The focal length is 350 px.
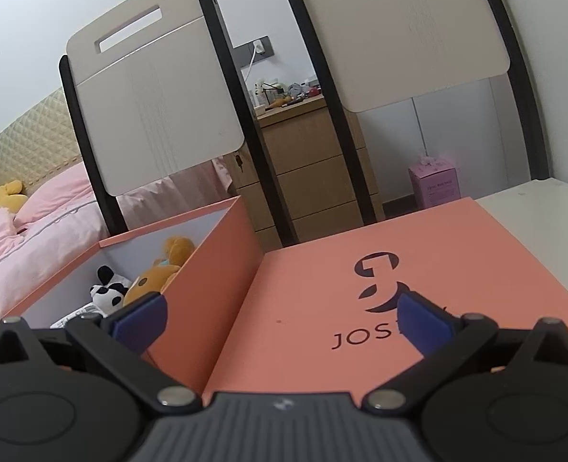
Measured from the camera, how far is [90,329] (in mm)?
78

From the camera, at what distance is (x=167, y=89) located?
54.3 cm

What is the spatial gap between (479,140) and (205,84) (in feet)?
2.285

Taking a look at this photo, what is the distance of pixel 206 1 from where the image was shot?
1.592ft

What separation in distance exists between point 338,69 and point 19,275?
585mm

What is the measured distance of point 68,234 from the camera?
58.1 cm

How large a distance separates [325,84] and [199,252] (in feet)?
1.014

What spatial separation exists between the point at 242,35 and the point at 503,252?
4.268 ft

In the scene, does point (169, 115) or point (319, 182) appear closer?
point (169, 115)

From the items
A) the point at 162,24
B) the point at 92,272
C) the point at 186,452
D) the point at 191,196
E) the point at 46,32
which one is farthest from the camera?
the point at 46,32

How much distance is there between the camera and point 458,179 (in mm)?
1094

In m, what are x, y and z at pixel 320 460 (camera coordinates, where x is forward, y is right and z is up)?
(0.045, 0.005, -0.034)

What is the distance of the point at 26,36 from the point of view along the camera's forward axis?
1.273 meters

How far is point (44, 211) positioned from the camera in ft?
3.384

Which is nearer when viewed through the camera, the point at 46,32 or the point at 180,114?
the point at 180,114

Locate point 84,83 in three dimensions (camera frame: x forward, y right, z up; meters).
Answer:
(0.561, -0.382, 0.275)

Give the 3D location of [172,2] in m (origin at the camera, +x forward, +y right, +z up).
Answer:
(0.495, -0.191, 0.387)

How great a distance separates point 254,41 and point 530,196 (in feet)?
3.875

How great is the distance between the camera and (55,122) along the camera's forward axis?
133.1 centimetres

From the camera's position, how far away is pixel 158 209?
2.769ft

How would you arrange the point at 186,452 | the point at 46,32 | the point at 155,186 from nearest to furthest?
the point at 186,452 → the point at 155,186 → the point at 46,32

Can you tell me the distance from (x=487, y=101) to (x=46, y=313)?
95.7cm
